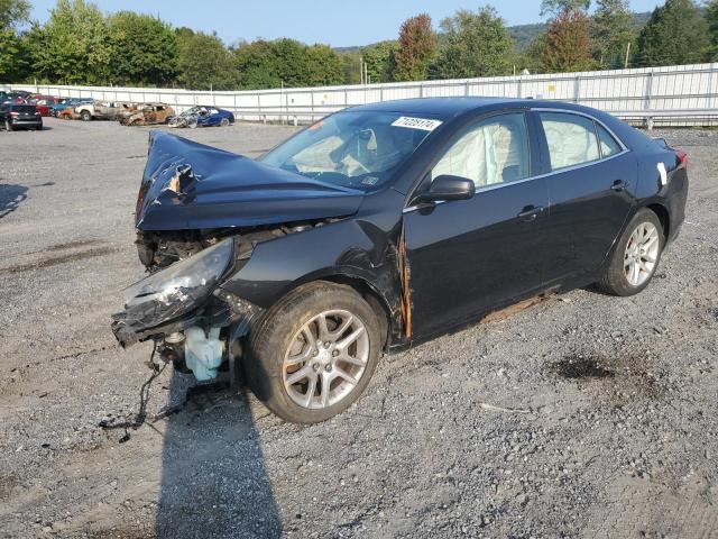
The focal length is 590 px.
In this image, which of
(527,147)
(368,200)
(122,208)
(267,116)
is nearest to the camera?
(368,200)

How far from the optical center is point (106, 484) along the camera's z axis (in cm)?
288

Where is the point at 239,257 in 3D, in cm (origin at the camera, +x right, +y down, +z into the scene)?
(-61, -6, 301)

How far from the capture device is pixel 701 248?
6.63 metres

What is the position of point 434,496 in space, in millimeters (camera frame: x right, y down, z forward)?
(353, 1059, 2766)

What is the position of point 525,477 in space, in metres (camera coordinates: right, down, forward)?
(0.81, 1.01, 2.89)

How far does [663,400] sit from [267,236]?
255 cm

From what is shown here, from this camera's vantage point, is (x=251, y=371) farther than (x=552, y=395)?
No

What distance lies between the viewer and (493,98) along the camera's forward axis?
456 centimetres

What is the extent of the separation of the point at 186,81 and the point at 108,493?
8055cm

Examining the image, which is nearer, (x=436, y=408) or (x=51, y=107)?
(x=436, y=408)

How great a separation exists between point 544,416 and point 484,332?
1.20 metres

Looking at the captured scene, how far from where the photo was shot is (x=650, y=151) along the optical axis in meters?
5.07

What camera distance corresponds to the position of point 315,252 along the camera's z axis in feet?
10.4

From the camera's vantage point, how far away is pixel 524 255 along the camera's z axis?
4.07 meters

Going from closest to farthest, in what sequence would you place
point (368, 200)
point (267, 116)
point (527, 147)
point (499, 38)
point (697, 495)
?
point (697, 495)
point (368, 200)
point (527, 147)
point (267, 116)
point (499, 38)

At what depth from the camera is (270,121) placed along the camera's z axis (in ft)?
123

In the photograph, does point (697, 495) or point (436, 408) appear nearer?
point (697, 495)

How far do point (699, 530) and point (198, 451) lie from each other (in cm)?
238

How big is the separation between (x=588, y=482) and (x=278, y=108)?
121ft

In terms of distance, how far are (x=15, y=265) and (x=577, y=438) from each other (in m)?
6.00

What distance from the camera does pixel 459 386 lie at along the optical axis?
12.3ft

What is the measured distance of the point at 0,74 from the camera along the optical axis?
2657 inches
